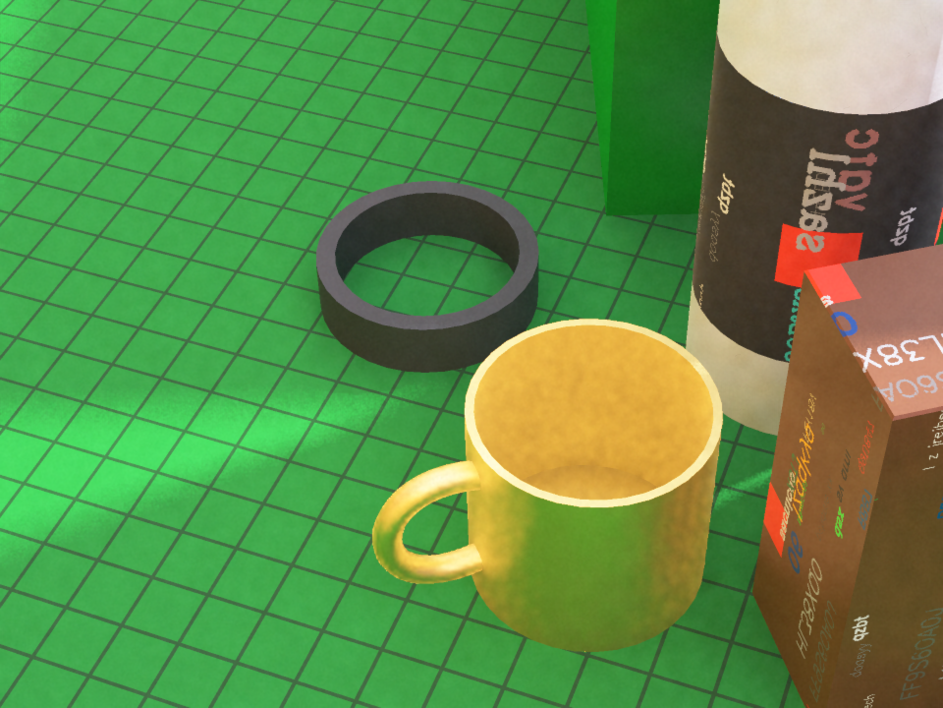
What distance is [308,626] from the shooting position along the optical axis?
23.63 inches

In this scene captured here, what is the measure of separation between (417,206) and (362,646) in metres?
0.217

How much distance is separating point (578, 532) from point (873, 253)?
0.485ft

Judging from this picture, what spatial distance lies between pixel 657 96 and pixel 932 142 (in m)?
0.165

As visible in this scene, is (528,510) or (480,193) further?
(480,193)

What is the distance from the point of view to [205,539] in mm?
629

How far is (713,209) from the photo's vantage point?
24.23 inches

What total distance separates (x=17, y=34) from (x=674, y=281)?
0.367 m

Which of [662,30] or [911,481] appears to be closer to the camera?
[911,481]

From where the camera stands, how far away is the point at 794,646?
1.875ft

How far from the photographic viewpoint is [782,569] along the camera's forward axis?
0.568 meters

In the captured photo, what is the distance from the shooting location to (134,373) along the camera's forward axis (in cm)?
69.0

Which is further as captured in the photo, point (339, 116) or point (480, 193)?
point (339, 116)

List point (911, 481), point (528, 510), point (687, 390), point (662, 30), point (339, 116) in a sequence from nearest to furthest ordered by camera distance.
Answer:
point (911, 481) → point (528, 510) → point (687, 390) → point (662, 30) → point (339, 116)

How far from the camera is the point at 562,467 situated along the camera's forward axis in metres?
0.645

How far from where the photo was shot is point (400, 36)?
85.3 cm

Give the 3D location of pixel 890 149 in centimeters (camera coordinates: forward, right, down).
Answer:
(56.0, 13.7, -6.7)

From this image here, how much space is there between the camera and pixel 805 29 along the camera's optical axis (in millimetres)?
533

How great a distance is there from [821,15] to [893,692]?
21.8 cm

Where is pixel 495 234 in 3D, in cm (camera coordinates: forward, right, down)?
(72.9, 1.0, -5.1)

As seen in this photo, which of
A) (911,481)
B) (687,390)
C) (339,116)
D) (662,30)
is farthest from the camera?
(339,116)

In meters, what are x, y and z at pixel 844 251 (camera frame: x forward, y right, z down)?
(0.590, 0.129, -0.035)

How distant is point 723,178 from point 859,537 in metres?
0.158
